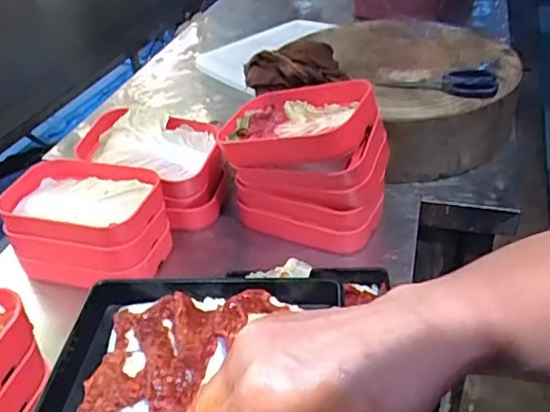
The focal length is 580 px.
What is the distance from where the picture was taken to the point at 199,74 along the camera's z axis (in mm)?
1122

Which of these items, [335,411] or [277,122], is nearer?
[335,411]

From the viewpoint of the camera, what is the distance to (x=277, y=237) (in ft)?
2.44

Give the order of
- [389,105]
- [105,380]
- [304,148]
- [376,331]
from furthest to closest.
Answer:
[389,105] → [304,148] → [105,380] → [376,331]

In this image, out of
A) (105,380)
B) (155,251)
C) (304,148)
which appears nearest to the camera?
(105,380)

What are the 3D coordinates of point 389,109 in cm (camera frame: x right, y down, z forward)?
(16.1, -13.6, 81.0)

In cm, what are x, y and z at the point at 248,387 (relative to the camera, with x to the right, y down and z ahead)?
(-1.0, 6.7, 21.4)

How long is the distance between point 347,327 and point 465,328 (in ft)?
0.16

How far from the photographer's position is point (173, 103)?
3.585 ft

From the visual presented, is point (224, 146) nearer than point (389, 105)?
Yes

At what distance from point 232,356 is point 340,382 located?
47 mm

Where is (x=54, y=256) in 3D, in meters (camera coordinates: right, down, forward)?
(-0.259, 0.059, 0.679)

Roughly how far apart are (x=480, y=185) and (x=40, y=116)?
46.91 inches

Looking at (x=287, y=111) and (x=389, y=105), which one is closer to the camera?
(x=287, y=111)

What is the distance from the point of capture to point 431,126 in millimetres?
803

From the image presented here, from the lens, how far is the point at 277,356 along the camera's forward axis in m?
0.22

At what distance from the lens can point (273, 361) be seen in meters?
0.22

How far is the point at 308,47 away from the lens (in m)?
0.89

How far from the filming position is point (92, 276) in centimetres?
69.4

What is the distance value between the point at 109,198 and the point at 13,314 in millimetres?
264

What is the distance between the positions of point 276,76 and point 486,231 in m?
0.38

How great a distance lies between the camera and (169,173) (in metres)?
0.76

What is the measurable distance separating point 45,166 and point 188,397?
1.605 ft
